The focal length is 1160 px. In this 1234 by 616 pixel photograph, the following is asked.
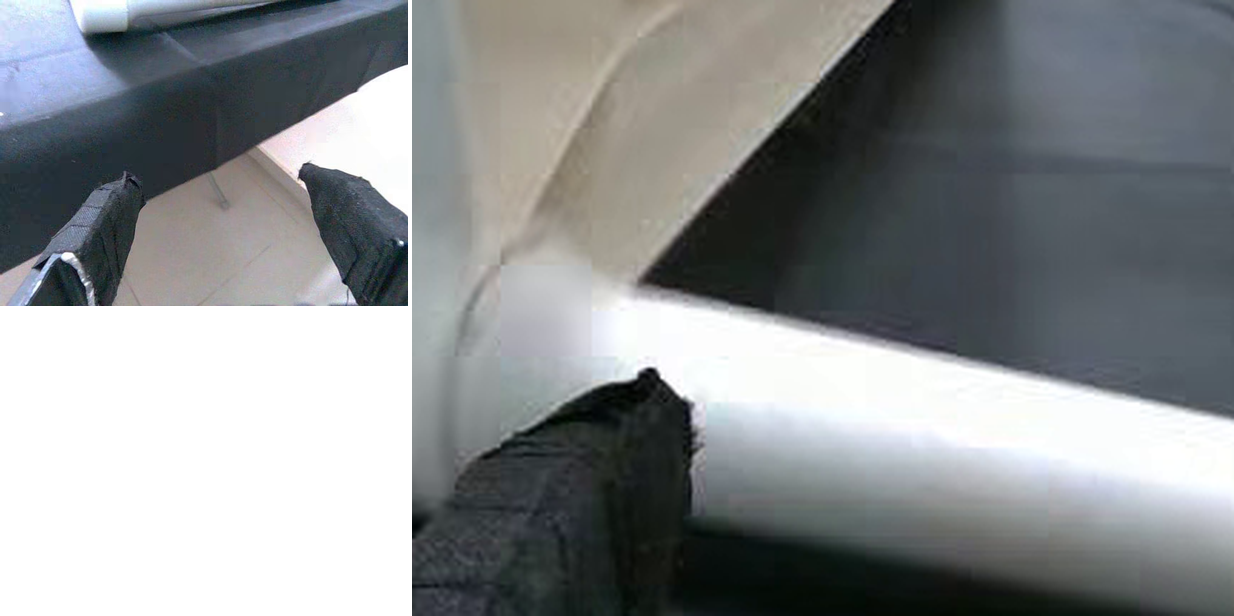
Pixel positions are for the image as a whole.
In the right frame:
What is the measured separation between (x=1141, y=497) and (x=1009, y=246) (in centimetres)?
13.4

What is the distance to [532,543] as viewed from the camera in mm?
75

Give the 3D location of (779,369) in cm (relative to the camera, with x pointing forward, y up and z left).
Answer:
(17.3, -0.9, 0.6)

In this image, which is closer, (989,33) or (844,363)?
(844,363)

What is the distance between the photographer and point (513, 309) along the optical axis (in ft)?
0.55

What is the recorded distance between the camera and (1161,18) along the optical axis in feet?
1.47

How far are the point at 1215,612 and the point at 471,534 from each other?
120mm

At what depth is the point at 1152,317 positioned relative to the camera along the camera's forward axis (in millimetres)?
258

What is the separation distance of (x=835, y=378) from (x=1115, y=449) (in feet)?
0.14

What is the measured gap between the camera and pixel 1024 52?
41.7cm

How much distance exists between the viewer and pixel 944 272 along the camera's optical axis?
27.6cm

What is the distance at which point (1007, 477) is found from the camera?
0.17 meters

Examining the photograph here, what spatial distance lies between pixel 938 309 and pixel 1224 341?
0.07 meters

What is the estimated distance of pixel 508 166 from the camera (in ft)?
0.55

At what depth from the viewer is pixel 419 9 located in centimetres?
15.0

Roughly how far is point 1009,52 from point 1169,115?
76 millimetres

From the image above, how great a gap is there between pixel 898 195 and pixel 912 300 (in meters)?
0.06

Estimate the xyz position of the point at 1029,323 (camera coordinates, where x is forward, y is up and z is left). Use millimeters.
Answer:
(256, -3, -47)

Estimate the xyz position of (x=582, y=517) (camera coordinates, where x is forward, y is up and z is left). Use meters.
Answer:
(0.079, -0.014, 0.016)
